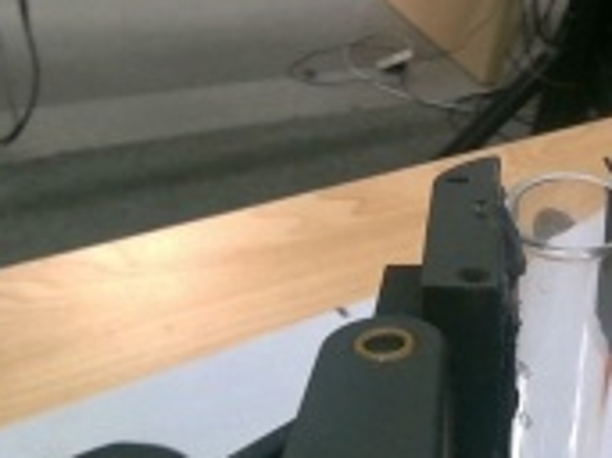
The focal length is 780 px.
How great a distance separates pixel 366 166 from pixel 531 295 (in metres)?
1.546

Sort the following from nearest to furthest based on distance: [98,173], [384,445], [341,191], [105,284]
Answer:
[384,445], [105,284], [341,191], [98,173]

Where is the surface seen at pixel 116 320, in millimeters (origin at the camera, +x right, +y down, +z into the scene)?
(-80, 40, 366)

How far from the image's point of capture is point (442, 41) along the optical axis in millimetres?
2010

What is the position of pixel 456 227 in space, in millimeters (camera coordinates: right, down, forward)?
(18, 0, 90)

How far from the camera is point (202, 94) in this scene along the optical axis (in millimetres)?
1795

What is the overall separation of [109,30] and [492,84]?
0.927 m

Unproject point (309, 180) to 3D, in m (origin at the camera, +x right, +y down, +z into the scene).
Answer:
(0.014, -0.096, 1.573)

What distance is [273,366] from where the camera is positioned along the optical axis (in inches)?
12.66

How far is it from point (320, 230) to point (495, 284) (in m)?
0.344

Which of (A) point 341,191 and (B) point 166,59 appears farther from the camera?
(B) point 166,59

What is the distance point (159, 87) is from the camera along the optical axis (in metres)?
1.800

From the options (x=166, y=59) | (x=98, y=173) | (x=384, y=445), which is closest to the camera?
(x=384, y=445)

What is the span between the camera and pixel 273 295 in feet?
1.252

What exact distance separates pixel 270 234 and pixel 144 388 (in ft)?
0.413

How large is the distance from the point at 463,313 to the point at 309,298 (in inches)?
11.96

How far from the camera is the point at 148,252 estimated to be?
1.314 feet

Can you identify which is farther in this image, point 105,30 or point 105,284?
point 105,30

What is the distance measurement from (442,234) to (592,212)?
0.068ft

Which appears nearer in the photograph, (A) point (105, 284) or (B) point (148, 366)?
(B) point (148, 366)

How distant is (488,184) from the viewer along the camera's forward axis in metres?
0.100

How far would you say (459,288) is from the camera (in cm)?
7.8

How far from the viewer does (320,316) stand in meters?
0.344
